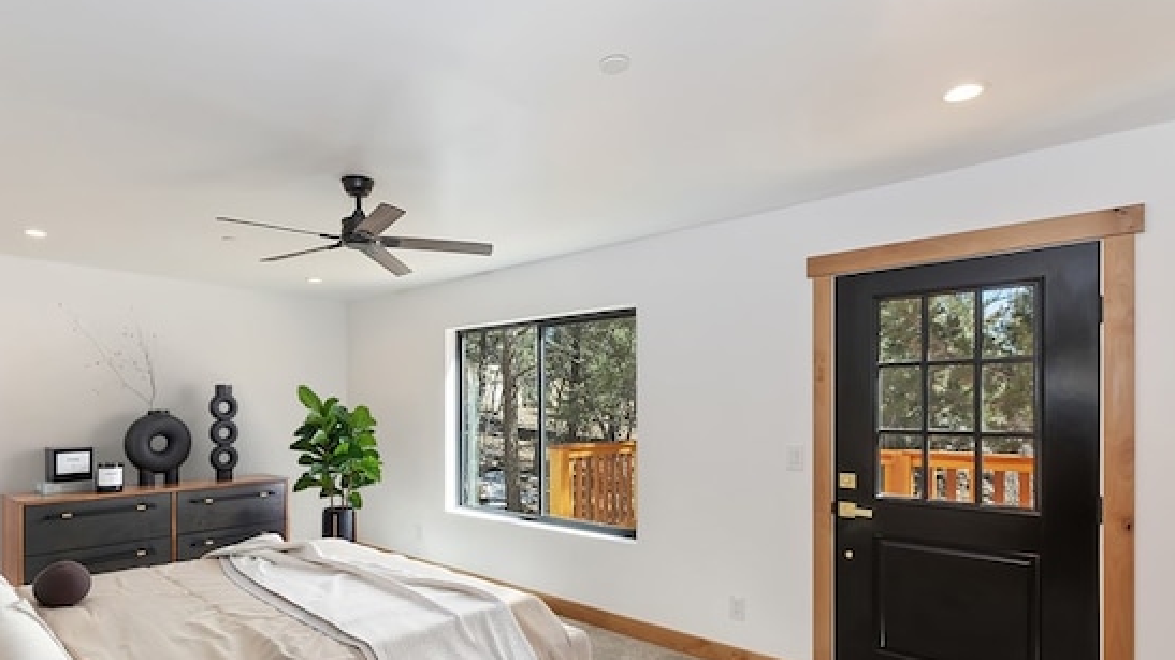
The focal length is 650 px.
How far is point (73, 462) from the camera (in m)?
4.25
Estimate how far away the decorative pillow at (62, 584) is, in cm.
238.5
